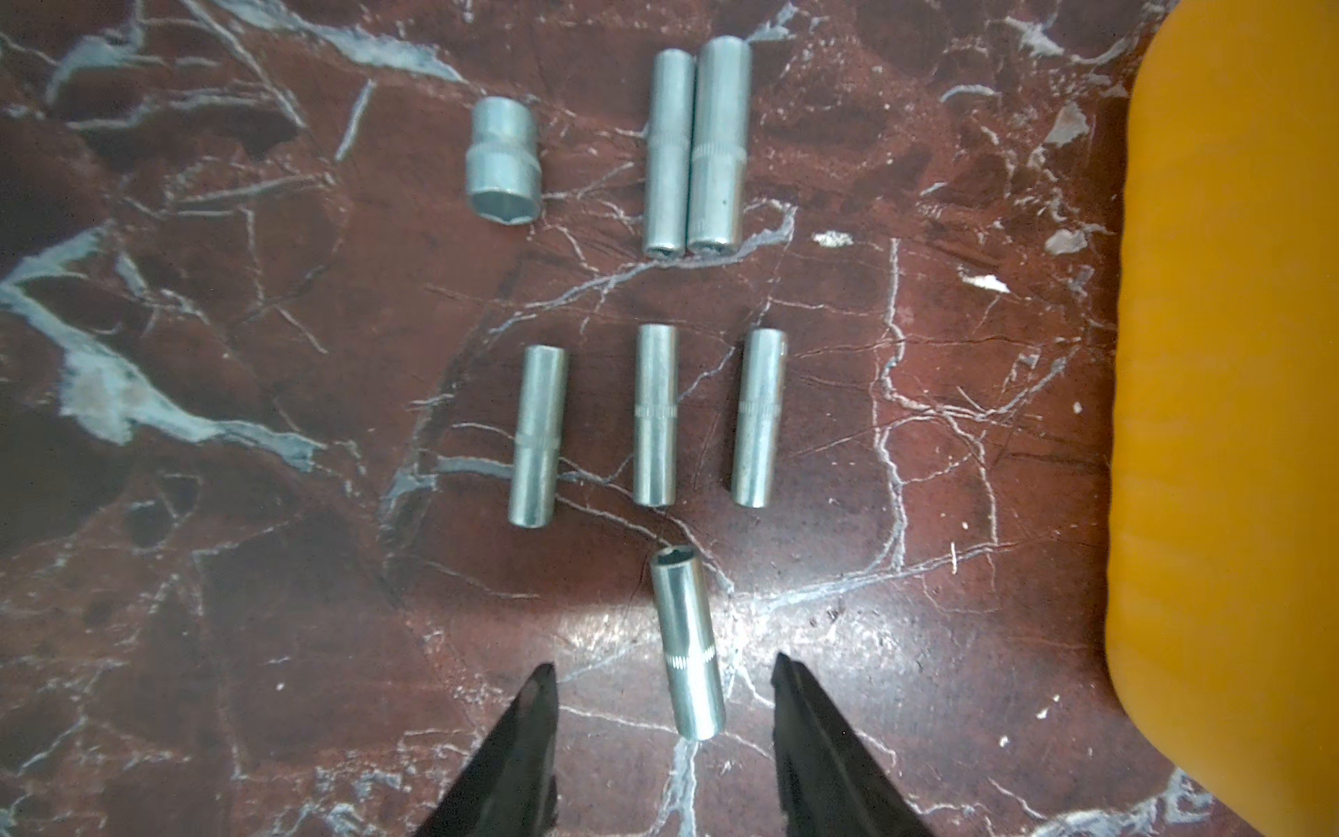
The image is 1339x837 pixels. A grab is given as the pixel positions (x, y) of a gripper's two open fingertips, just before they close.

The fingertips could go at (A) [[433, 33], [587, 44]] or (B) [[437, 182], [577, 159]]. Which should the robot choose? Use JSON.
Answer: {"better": "B", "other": "misses"}

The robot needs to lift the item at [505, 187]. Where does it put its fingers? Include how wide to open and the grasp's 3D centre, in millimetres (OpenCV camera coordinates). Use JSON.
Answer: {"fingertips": [[434, 167], [587, 175]], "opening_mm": 40, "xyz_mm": [-42, -61, 125]}

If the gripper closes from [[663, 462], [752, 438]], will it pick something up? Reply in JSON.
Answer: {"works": false, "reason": "finger_hits_object"}

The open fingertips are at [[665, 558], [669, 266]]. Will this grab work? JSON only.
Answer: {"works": false, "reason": "blocked"}

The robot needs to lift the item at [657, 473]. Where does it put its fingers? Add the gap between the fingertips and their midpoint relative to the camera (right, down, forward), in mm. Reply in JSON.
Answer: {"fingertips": [[629, 304], [645, 524]], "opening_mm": 59, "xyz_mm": [-9, 0, 133]}

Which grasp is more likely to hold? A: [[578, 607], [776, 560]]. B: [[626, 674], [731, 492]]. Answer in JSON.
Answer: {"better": "A", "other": "slips"}

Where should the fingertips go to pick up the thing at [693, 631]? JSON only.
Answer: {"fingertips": [[623, 645], [748, 619]]}

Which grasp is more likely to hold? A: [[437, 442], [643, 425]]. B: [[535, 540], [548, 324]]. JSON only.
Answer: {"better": "B", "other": "blocked"}

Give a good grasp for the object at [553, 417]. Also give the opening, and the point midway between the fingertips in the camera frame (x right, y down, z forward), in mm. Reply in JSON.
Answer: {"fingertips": [[480, 425], [603, 441]], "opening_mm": 34, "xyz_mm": [-35, 4, 132]}

